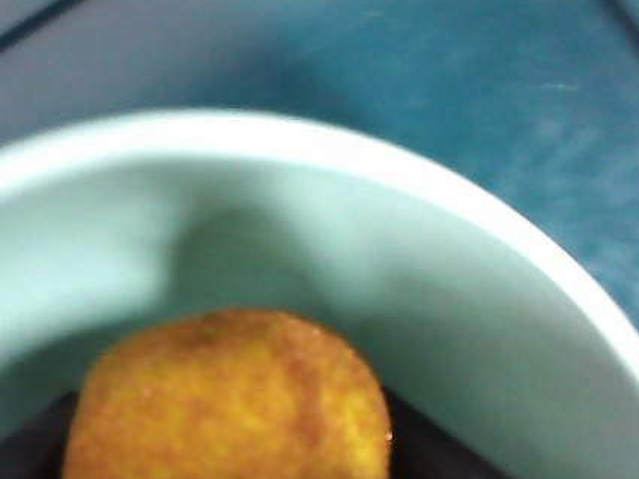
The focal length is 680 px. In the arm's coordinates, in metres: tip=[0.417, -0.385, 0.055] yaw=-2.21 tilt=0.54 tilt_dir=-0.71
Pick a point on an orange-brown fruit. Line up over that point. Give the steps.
Orange-brown fruit: at (224, 439)
Where the gripper would land: (233, 409)
Error right in the image ≈ -0.003 m
Error up in the image ≈ -0.001 m
Image right, in the arm's axes = (cos(yaw), sin(yaw)) = (cos(-2.21), sin(-2.21)) = (-0.597, -0.803)
Image up, in the arm's axes = (-sin(yaw), cos(yaw)) = (0.803, -0.597)
Move = error right * image right + error up * image up = -0.003 * (-0.597, -0.803) + (-0.001) * (0.803, -0.597) = (0.001, 0.003) m
Target = tip + move = (0.417, -0.385) + (0.001, 0.003) = (0.418, -0.382) m
Length of the move = sqrt(0.001^2 + 0.003^2) = 0.003 m
Lined up to begin with (within 0.02 m)? 0.003 < 0.02, so yes
